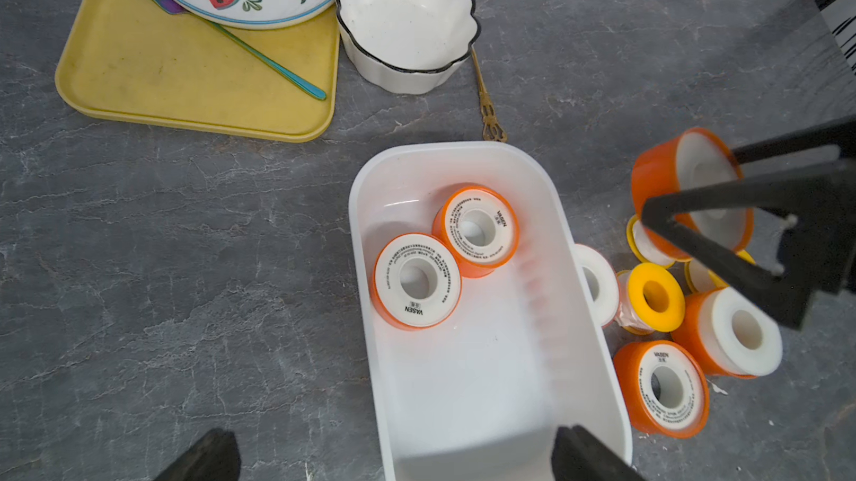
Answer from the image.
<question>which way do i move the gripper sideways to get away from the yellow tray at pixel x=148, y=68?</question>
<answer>Right</answer>
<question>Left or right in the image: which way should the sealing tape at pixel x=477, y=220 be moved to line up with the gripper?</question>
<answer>Left</answer>
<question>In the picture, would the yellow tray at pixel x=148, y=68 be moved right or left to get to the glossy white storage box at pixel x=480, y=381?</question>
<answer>Right</answer>
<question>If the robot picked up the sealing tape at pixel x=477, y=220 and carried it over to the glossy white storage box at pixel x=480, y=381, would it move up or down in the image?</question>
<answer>Down</answer>
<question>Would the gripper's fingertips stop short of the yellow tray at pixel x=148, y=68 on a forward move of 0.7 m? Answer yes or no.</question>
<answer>No</answer>
